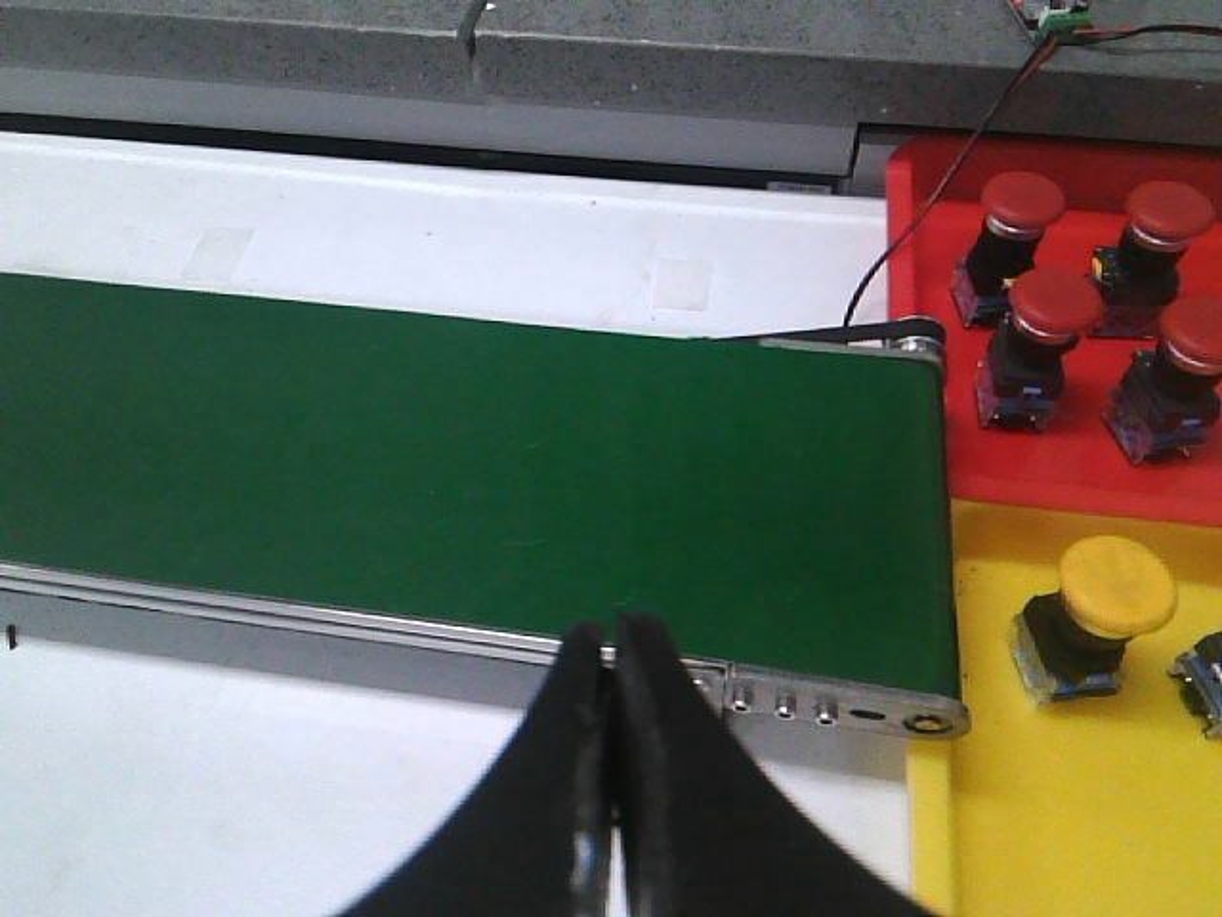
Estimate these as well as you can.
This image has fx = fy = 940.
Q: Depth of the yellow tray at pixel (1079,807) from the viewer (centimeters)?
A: 35.3
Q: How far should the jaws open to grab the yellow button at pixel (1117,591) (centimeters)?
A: 3.6
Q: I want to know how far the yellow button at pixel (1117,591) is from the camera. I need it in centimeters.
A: 32.2
